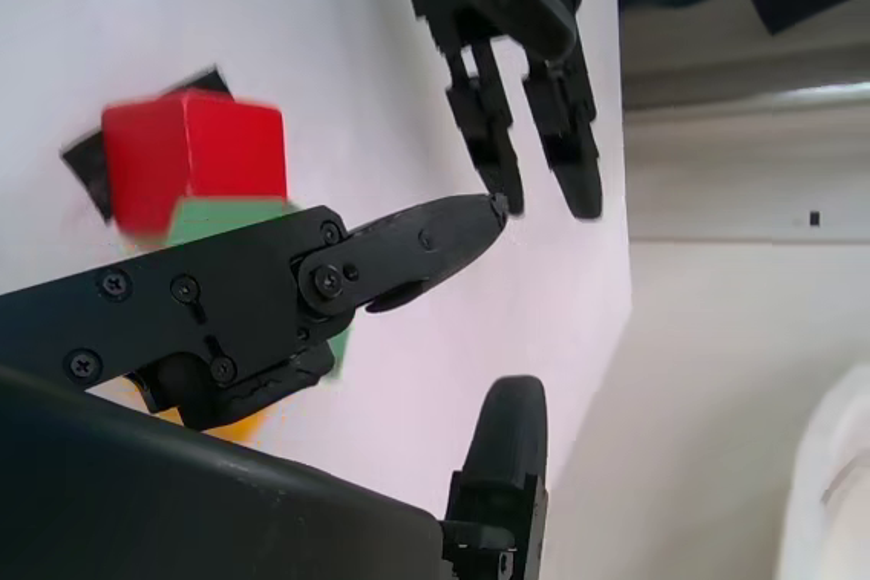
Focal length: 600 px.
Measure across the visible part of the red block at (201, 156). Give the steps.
Actual size ≈ 6.7 cm
Endpoints: (109, 176), (283, 139)
Apparent size = √((283 − 109)² + (176 − 139)²) = 178 px
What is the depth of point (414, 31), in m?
0.394
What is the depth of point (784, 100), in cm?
193.8
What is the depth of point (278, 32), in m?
0.296
